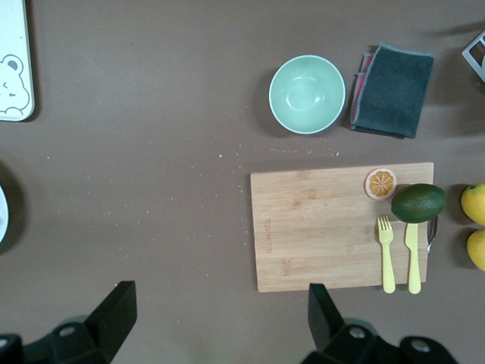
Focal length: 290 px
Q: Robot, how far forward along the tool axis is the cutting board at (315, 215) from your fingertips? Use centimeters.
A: 37.3 cm.
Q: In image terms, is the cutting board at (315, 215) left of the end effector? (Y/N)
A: N.
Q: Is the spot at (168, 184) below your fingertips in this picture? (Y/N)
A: N.
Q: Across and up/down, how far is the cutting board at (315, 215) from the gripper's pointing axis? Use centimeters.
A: Right 14.6 cm, down 4.4 cm.
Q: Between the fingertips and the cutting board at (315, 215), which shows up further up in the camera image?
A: The cutting board at (315, 215).
